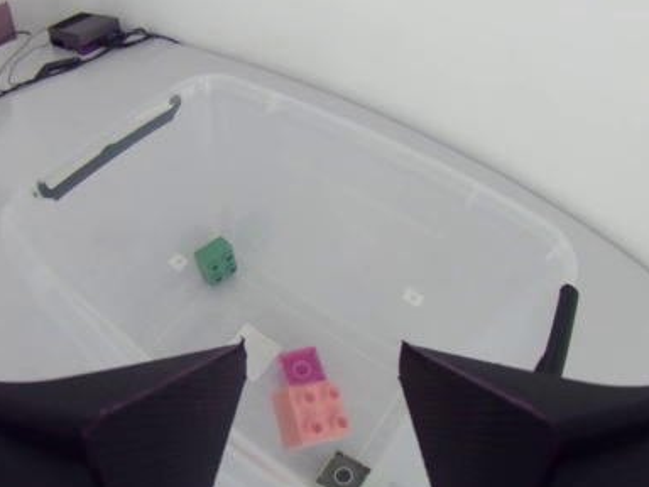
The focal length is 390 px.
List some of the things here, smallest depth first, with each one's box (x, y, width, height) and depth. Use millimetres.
pink toy block: [272, 380, 78, 68]; 268 mm
pink toy block: [277, 347, 49, 39]; 287 mm
green toy block: [194, 237, 43, 49]; 332 mm

